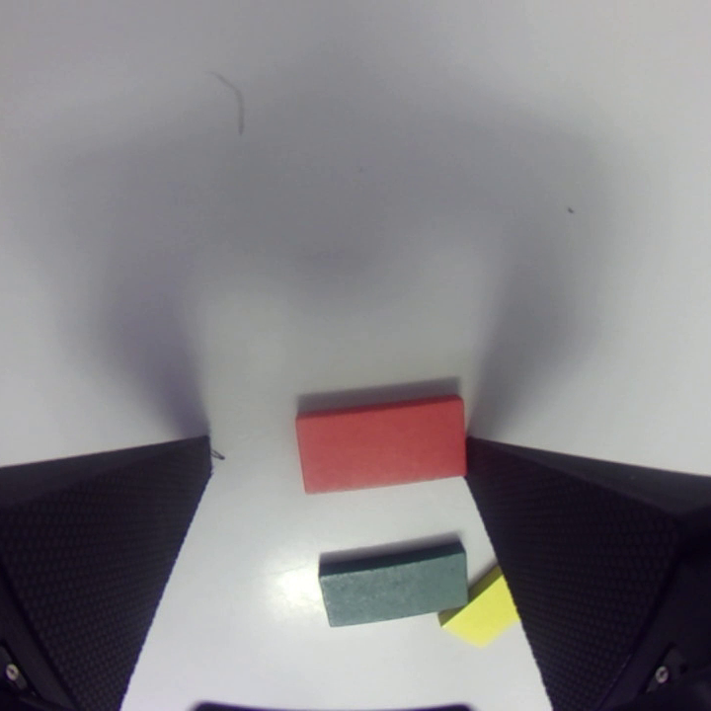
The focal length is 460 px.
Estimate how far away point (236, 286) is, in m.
0.107
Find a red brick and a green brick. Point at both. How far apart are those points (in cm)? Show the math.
Red brick: pixel (382, 442), depth ≈ 10.5 cm
Green brick: pixel (392, 584), depth ≈ 11.0 cm
Difference across the image ≈ 4.3 cm
Depth difference = 11.0 - 10.5 = 0.5 cm
Distance = √(difference across the image² + depth difference²) = √(4.3² + 0.5²) = 4.3 cm
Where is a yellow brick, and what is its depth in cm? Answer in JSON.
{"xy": [482, 609], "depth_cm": 11.2}
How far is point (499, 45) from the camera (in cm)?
10.0
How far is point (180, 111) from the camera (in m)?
0.102
